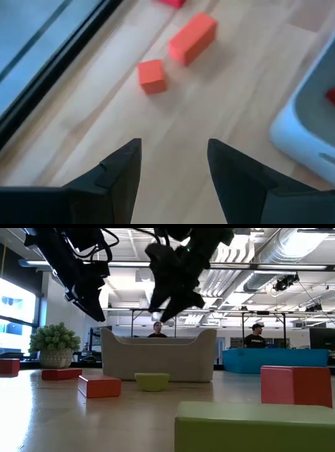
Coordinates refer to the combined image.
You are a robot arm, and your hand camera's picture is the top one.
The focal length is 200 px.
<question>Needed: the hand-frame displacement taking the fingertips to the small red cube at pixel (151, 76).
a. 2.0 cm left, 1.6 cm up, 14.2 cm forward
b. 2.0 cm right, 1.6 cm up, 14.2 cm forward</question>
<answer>a. 2.0 cm left, 1.6 cm up, 14.2 cm forward</answer>
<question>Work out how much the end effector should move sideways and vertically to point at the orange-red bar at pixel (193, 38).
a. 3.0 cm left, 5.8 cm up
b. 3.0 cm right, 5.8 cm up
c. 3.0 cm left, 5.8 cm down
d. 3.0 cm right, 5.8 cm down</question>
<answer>b. 3.0 cm right, 5.8 cm up</answer>
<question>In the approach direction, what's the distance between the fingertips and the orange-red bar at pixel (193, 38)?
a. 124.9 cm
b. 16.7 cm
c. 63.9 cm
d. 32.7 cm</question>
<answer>b. 16.7 cm</answer>
